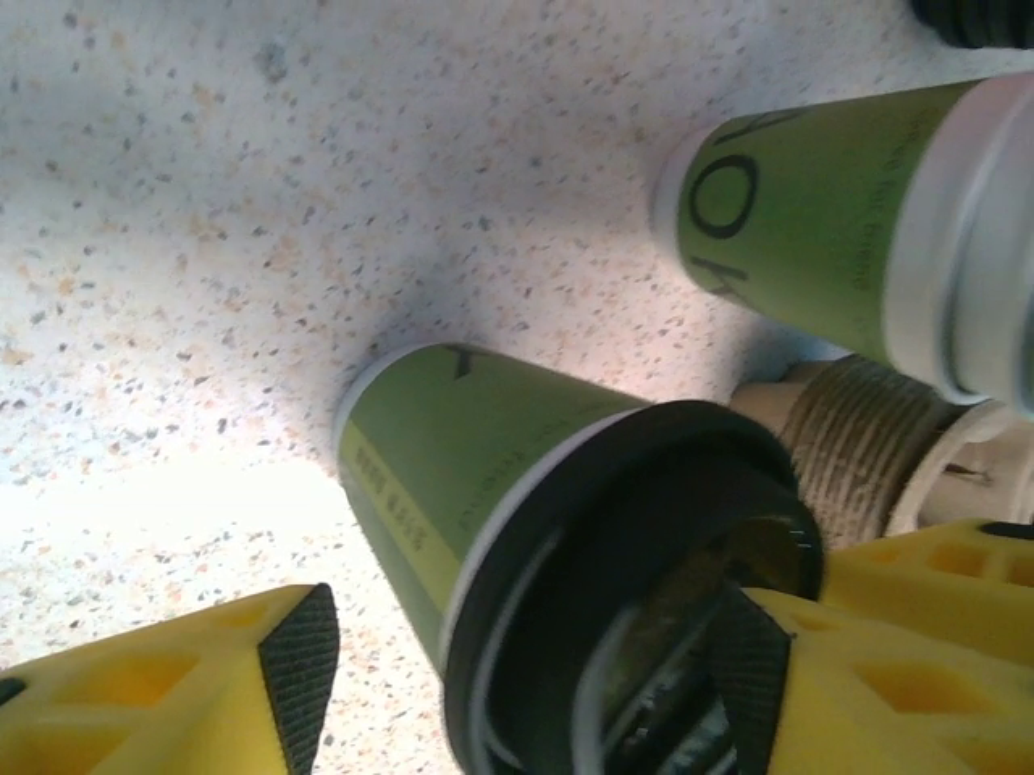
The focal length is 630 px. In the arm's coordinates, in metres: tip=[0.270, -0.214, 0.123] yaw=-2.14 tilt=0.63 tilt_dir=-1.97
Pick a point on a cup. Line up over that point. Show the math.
Cup: at (469, 469)
Going straight down, the gripper lands at: (501, 593)
Offset right in the picture: about 0.011 m, after correcting for the viewing angle (in raw pixels, the point is left of the landing spot)
Offset up in the picture: about 0.007 m
Picture right, in the arm's axes = (cos(yaw), sin(yaw)) = (cos(-2.14), sin(-2.14)) = (-0.539, -0.842)
Picture up, in the arm's axes = (-sin(yaw), cos(yaw)) = (0.842, -0.539)
Move = offset right * picture right + offset up * picture up = 0.011 * (-0.539, -0.842) + 0.007 * (0.842, -0.539) = (0.000, -0.013) m
Goal = tip + move = (0.270, -0.214) + (0.000, -0.013) = (0.270, -0.227) m
Length of the move = sqrt(0.000^2 + (-0.013)^2) = 0.013 m
Lined up already (within 0.02 m)? 0.013 < 0.02, so yes
